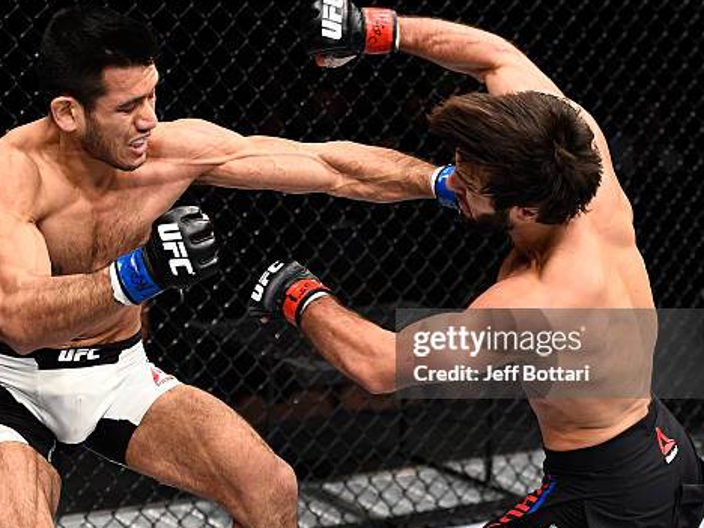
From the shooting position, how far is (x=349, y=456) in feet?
12.7

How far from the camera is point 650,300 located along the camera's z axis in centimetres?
235

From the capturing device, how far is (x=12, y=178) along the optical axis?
2290 mm

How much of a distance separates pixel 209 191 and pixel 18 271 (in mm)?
1648

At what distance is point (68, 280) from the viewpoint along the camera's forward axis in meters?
2.12

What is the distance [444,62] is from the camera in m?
2.64

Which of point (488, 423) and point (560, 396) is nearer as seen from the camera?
point (560, 396)

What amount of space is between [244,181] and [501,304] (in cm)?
62

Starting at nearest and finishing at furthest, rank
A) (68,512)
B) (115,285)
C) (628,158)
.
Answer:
(115,285), (68,512), (628,158)

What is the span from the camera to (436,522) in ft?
11.8

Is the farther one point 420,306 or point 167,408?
point 420,306

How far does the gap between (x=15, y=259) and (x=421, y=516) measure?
1.76 m

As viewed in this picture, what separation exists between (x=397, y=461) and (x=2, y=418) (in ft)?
6.07

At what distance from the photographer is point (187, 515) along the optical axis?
3.46m

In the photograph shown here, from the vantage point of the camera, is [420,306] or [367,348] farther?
[420,306]

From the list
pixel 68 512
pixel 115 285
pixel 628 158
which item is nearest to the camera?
pixel 115 285

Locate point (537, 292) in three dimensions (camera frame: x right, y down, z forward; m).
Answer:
(0.31, 0.05, 2.15)

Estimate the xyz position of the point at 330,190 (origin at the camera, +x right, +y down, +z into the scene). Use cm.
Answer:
(-4, -15, 257)

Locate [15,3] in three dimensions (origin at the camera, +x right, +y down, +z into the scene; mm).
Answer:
(-890, -689, 3369)

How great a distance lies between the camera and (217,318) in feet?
12.7

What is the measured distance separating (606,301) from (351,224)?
1.70 metres

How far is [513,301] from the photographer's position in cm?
215

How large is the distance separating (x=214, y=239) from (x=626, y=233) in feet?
2.55
